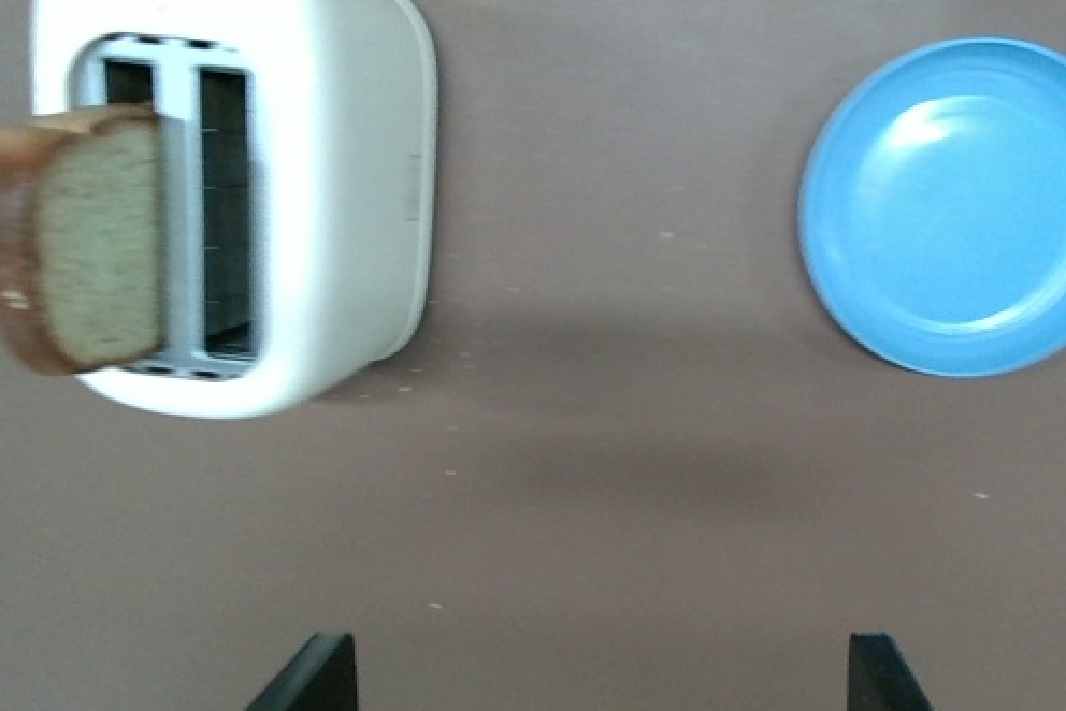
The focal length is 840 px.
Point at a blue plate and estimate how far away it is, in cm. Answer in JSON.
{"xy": [974, 202], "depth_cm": 50.2}
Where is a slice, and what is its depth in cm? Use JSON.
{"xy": [71, 181], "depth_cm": 31.8}
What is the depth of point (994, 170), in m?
0.50
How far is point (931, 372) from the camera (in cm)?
51.3
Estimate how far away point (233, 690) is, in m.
0.60
